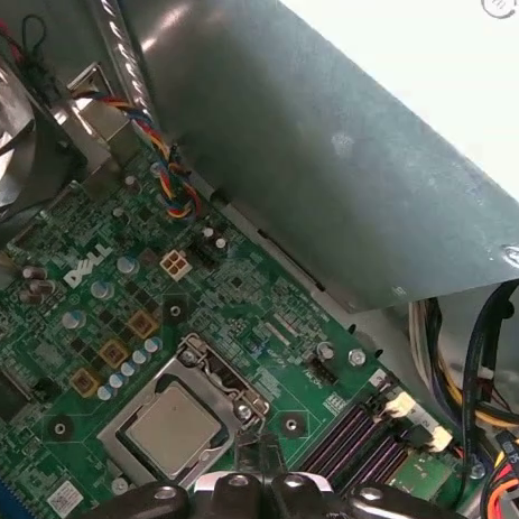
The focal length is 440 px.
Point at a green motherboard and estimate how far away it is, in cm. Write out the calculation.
Location: (21, 387)
Edge pixels: (15, 498), (260, 248)
Apparent size = √((260 - 15)² + (498 - 248)²) = 350 px
Real size ≈ 16.3 cm
Distance from the camera = focal length × real size / apparent size = 440 × 16.3 / 350 = 20.5 cm
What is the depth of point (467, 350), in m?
0.199
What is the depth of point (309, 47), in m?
0.084
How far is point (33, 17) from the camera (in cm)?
14.3
